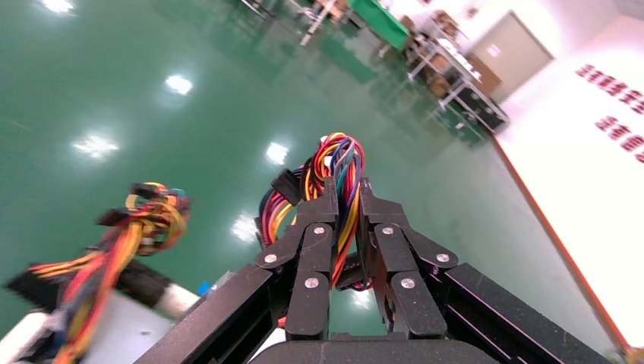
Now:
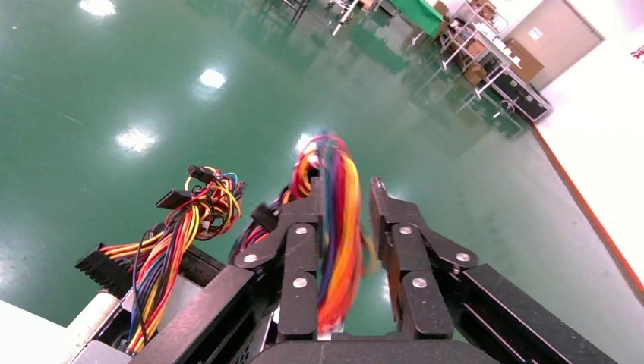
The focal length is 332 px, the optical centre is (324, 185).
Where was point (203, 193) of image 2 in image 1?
[143, 210]
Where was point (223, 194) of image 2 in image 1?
[165, 210]
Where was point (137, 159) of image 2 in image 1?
[91, 168]
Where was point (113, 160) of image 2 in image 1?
[64, 169]
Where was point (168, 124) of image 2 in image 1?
[127, 132]
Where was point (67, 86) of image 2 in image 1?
[15, 90]
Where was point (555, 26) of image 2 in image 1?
[511, 45]
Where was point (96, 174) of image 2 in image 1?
[46, 183]
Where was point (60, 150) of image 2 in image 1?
[5, 157]
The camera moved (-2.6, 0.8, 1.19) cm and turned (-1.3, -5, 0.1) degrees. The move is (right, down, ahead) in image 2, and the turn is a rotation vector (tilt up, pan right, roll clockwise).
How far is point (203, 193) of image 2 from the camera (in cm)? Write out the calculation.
Match in image 1: (143, 210)
Lens distortion: small
With the camera's turn undone = (143, 210) rotated by (1.3, 5, -0.1) degrees = (179, 202)
Parallax in x = 179 - 203 = -24 px
Pixels from centre = 179 - 324 = -145 px
Depth = (focal length × move right - pixels from centre × move ahead) / parallax = (332 × (-2.6) - (-145) × 1.19) / (-24) = (-863.2 - (-172.55)) / (-24) = -690.65 / (-24) = 28.8 cm
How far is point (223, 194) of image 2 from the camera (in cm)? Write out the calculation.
Match in image 1: (165, 210)
Lens distortion: small
With the camera's turn undone = (165, 210) rotated by (1.3, 5, -0.1) degrees = (200, 202)
Parallax in x = 200 - 223 = -23 px
Pixels from centre = 200 - 324 = -124 px
Depth = (focal length × move right - pixels from centre × move ahead) / parallax = (332 × (-2.6) - (-124) × 1.19) / (-23) = (-863.2 - (-147.56)) / (-23) = -715.64 / (-23) = 31.1 cm
